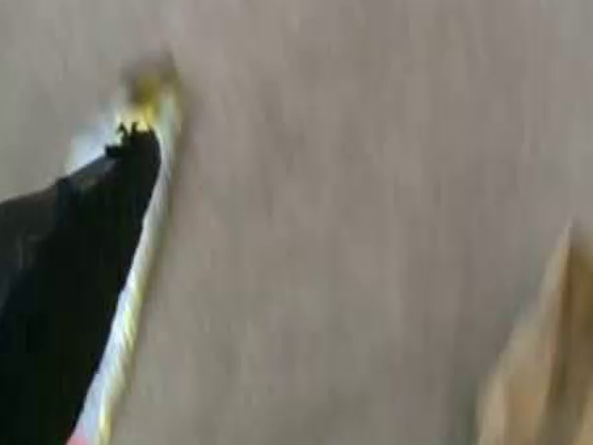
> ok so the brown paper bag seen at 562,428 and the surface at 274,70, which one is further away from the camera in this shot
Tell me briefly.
The surface at 274,70 is deeper.
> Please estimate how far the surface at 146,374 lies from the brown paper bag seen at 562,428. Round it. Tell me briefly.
Looks like 21 cm.
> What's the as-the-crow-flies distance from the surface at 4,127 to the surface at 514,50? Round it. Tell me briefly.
Best guess: 32 cm.
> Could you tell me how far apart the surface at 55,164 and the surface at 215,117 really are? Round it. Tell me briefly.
That's roughly 10 cm.
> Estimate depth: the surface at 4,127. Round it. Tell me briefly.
I'd estimate 43 cm.
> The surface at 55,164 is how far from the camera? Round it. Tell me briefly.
It's roughly 41 cm from the lens.
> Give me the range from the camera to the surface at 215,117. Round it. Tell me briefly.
The surface at 215,117 sits about 38 cm away.
